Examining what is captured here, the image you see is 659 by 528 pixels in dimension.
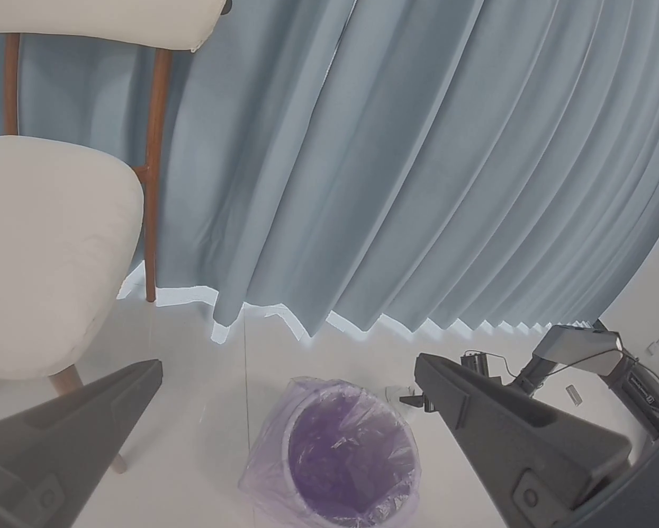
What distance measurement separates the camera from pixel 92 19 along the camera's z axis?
0.601 ft

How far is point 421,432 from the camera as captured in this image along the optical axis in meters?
0.718

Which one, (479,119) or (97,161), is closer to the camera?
(97,161)

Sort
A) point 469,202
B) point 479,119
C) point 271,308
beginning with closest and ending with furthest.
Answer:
point 479,119
point 469,202
point 271,308

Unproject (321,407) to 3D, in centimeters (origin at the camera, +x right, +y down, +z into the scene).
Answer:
(-0.8, 23.6, 43.1)

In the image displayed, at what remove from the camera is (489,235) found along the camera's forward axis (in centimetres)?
75.2

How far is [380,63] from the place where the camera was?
0.434 metres

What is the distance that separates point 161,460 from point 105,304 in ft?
1.399

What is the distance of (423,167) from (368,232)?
8.19 inches

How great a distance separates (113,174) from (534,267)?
4.473 feet

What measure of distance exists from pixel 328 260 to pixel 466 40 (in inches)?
21.92

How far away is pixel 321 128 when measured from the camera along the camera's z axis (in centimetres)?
47.1

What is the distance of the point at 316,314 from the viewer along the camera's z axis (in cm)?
75.3

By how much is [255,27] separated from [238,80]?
95 mm

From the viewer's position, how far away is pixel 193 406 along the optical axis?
0.515 m

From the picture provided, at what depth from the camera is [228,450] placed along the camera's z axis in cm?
48.4

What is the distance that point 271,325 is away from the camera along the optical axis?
0.785m

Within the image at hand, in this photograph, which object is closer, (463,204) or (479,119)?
(479,119)

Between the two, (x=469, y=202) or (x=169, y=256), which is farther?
(x=469, y=202)

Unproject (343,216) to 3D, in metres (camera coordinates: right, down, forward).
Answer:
(0.033, -0.108, 0.628)

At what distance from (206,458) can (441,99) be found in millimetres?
820

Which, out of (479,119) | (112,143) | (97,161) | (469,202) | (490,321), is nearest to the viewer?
(97,161)

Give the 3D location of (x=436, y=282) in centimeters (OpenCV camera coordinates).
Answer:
(33.9, 6.3, 85.9)
